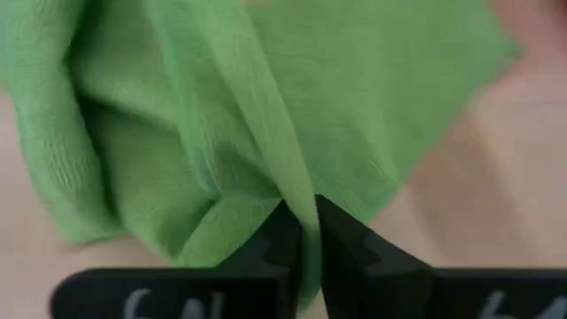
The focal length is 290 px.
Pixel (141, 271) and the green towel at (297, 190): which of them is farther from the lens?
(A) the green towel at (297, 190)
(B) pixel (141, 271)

(A) the green towel at (297, 190)

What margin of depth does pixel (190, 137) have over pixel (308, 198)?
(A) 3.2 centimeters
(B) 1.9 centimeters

(A) 3.2 centimeters

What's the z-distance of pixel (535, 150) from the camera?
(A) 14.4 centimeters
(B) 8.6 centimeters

(A) 14.4 centimeters

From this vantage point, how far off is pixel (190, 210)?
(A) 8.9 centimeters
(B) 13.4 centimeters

(B) 13.4 centimeters

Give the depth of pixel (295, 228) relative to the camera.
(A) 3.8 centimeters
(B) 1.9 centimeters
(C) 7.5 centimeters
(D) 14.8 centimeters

(C) 7.5 centimeters

